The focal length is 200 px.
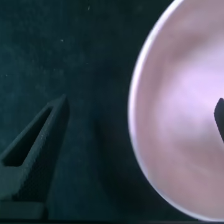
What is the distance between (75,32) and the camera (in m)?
0.16

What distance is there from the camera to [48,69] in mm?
163

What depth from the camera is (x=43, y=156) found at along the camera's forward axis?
0.09 metres

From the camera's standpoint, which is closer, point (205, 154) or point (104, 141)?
point (205, 154)

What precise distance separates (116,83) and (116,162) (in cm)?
7.1

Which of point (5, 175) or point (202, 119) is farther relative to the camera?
point (202, 119)

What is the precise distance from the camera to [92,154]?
0.593 ft

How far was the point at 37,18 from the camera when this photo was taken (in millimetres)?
155

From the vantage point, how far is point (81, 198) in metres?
0.19

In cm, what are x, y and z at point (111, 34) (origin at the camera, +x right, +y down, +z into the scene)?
(0.0, -6.1, 16.0)

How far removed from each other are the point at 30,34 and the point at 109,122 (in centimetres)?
9.2

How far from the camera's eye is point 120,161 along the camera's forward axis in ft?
0.60

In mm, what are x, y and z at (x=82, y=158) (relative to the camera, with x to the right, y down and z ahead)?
(-26, 42, 181)

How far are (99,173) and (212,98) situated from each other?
118 mm

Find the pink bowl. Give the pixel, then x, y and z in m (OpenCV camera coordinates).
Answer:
(193, 124), at (0.066, 0.010, 0.159)

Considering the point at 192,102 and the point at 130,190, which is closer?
the point at 192,102

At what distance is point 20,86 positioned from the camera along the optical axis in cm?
16.5

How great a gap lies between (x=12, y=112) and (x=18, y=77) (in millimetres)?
29
